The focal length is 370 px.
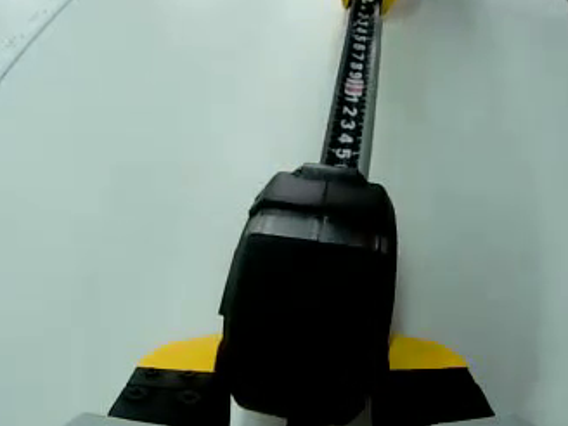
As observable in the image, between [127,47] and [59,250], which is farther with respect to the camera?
[127,47]

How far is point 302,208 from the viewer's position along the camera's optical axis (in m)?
0.09

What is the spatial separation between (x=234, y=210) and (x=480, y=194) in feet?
0.46

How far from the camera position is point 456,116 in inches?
8.40

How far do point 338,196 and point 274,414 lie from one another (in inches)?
2.51

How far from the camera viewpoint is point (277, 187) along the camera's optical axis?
9.6 centimetres

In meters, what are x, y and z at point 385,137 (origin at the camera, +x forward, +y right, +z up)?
(0.208, 0.060, 0.044)

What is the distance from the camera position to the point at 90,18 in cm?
28.6

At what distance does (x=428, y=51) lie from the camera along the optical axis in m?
0.24

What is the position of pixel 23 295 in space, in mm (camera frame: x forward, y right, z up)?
(171, -153, -53)

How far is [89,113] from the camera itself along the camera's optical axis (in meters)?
0.23

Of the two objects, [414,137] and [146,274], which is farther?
[414,137]

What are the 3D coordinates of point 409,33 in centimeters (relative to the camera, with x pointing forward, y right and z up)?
(25.2, 9.9, 14.1)

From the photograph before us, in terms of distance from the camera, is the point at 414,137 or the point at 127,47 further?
the point at 127,47

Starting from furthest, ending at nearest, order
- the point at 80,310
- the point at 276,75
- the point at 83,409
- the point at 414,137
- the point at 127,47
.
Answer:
1. the point at 127,47
2. the point at 276,75
3. the point at 414,137
4. the point at 80,310
5. the point at 83,409

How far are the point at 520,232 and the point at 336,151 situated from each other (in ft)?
0.38

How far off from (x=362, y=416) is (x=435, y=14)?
307 mm

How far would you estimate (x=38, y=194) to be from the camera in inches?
7.86

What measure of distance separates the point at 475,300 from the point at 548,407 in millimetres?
78

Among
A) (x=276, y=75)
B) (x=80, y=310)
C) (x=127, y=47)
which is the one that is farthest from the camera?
(x=127, y=47)

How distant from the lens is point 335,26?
257 millimetres

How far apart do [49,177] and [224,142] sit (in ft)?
0.40

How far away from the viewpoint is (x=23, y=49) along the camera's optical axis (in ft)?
0.91
